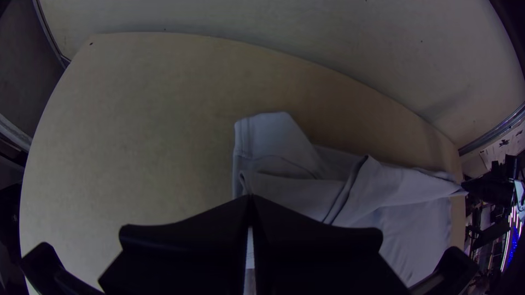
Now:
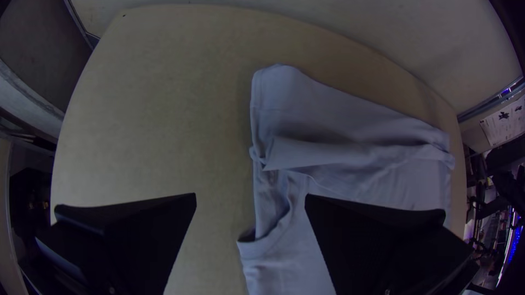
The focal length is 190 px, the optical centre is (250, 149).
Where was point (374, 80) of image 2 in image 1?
[384, 132]
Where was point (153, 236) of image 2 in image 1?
on the gripper
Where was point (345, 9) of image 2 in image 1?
[357, 43]
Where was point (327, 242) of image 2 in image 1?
on the gripper
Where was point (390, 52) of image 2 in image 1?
[401, 93]
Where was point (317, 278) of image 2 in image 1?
out of view
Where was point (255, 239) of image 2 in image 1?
out of view
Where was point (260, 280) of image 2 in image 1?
out of view
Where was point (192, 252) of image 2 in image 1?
out of view
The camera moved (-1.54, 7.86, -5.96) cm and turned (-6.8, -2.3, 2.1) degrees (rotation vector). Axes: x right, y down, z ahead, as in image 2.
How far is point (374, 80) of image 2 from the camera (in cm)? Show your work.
In image 1: (384, 132)
Lens distortion: too large to triangulate
Depth by eye ≈ 33.1 cm
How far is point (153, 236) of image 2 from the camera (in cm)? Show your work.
In image 1: it moves with the camera, so can't triangulate
Depth by eye ≈ 6.0 cm
